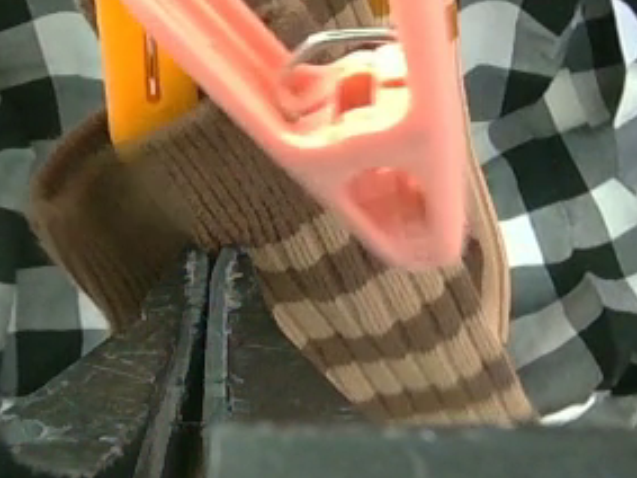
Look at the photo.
quick check: point (91, 438) or point (138, 246) closer to cam? point (91, 438)
For this image, determine the depth of point (205, 357). about 10.1 centimeters
Determine whether point (34, 359) is located at a distance greater than 100 centimeters from the camera. Reply YES or NO. NO
Is it point (323, 217) or point (552, 43) that's closer to the camera? point (323, 217)
